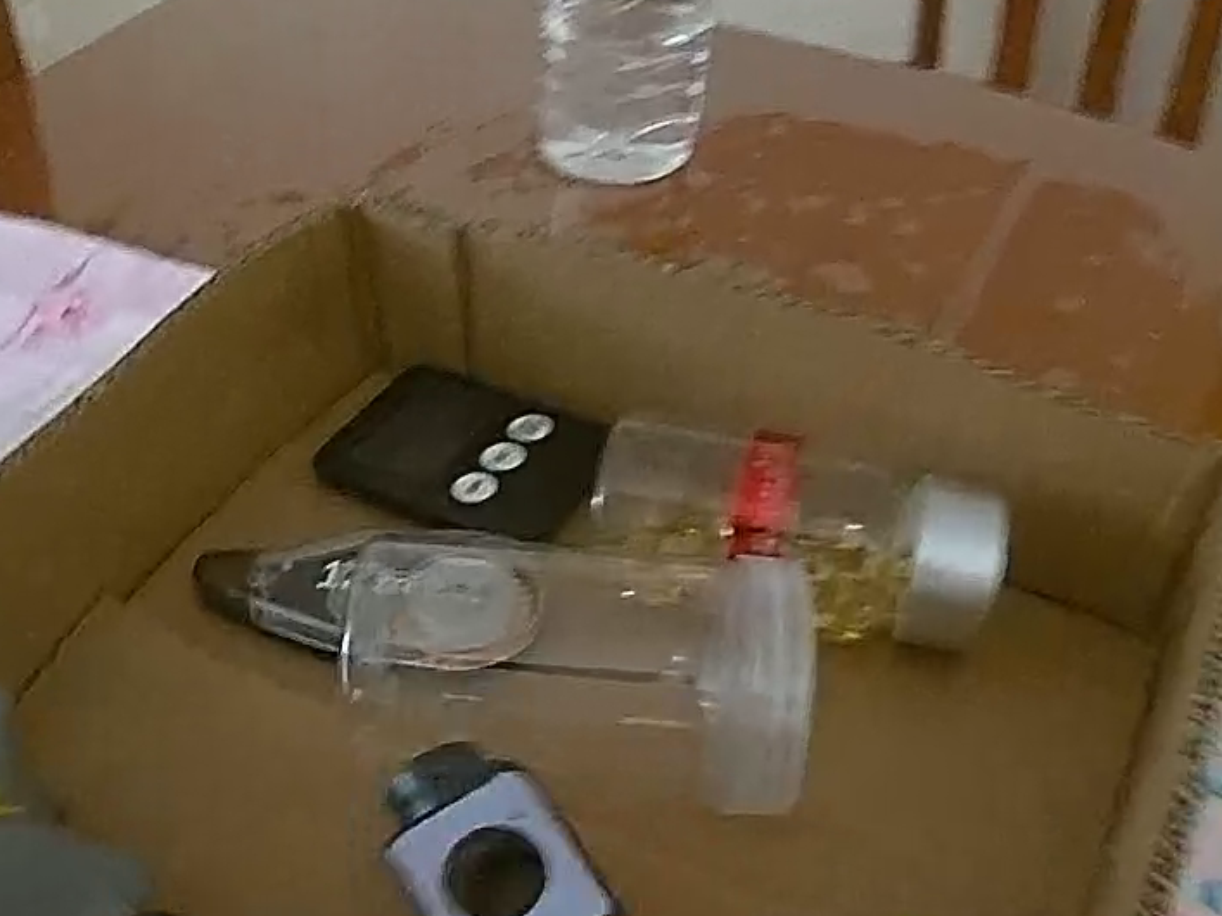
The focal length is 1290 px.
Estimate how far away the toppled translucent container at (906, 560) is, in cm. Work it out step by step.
True size ≈ 9.0 cm
Edges: (598, 477), (997, 590)
Apparent size = √((997 − 598)² + (590 − 477)²) = 415 px
Distance = focal length × true size ÷ apparent size = 1290 × 9.0 ÷ 415 = 28.0 cm
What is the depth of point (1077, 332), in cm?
41.3
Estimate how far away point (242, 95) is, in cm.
53.1
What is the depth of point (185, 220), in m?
0.458
